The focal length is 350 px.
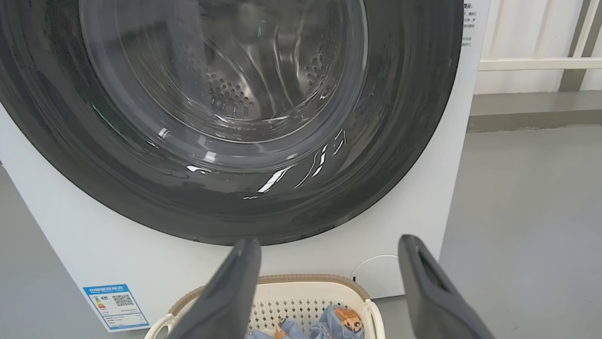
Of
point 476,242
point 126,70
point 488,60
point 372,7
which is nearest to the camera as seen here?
point 372,7

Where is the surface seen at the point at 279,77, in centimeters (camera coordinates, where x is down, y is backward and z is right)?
(-11.5, -45.2, -2.5)

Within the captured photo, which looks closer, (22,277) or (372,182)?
(372,182)

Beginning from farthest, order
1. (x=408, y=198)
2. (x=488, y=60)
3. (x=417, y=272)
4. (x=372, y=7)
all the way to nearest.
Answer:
(x=488, y=60), (x=408, y=198), (x=372, y=7), (x=417, y=272)

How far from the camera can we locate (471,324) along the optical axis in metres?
0.068

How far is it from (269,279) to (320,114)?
0.851 feet

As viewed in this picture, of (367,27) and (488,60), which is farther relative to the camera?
(488,60)

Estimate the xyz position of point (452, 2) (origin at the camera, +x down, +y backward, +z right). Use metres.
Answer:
(-0.160, -0.326, 0.145)

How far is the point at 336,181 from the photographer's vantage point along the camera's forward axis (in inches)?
17.12

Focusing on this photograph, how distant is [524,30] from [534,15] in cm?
5.9

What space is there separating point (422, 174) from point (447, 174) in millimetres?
39

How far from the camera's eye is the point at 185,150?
47.0 centimetres

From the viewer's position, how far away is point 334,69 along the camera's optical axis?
1.415 ft

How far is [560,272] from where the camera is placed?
65.1 centimetres

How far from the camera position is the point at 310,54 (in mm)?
429

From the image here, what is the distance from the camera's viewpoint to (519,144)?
1162 mm

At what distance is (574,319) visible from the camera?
55.6 centimetres

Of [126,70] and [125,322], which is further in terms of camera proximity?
[125,322]

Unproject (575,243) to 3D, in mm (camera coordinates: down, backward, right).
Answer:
(167, -720, 623)

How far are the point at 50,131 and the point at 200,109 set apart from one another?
161 millimetres

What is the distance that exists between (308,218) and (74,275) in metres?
0.363

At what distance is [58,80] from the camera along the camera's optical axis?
0.391 meters

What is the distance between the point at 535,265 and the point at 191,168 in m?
0.693
